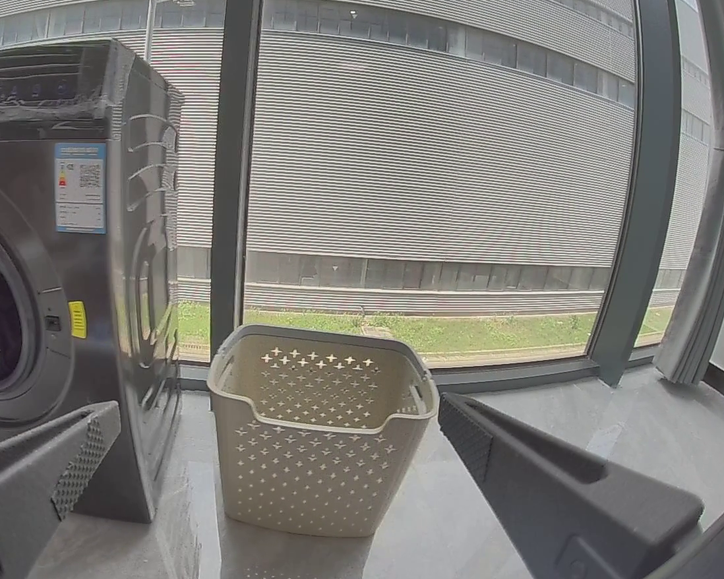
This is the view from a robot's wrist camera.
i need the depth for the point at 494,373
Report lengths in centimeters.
Approx. 128.2 cm
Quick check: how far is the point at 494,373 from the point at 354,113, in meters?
Approx. 1.025 m
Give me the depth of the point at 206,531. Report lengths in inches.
Approx. 23.1 in
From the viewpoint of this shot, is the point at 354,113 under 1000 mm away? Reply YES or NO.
YES
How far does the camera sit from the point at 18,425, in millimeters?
Approx. 389 mm
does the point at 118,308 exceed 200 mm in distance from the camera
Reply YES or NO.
YES
